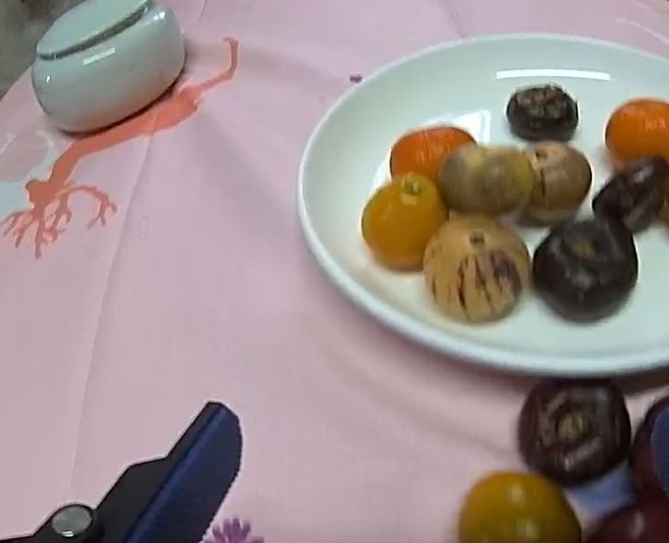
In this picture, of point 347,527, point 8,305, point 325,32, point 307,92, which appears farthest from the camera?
point 325,32

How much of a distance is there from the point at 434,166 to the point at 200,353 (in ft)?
0.456

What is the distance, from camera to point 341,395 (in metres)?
0.225

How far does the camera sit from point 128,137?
0.400 metres

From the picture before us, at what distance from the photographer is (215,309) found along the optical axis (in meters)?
0.268

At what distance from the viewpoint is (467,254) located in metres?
0.206

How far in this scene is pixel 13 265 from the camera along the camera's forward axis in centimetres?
32.1

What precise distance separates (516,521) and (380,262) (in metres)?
0.135

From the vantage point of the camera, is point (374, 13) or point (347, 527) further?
point (374, 13)

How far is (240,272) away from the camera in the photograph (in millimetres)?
281

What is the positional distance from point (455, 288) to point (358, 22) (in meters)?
0.327

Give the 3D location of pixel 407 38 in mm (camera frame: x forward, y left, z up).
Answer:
(413, -53, 185)

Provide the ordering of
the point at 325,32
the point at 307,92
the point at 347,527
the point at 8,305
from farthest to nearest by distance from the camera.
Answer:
the point at 325,32 → the point at 307,92 → the point at 8,305 → the point at 347,527

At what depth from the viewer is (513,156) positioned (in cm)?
21.9

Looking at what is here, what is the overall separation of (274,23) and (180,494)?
1.536 feet

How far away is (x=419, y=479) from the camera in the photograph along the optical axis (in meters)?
0.194

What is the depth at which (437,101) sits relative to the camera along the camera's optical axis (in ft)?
1.071

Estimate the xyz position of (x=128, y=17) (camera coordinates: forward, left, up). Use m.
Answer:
(0.389, 0.172, 0.195)

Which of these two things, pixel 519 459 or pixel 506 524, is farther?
pixel 519 459

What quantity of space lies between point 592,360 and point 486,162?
0.304ft

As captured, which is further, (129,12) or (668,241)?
(129,12)

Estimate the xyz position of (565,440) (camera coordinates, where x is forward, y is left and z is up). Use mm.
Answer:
(175, -78, -60)

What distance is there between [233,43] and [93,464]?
36.7 centimetres
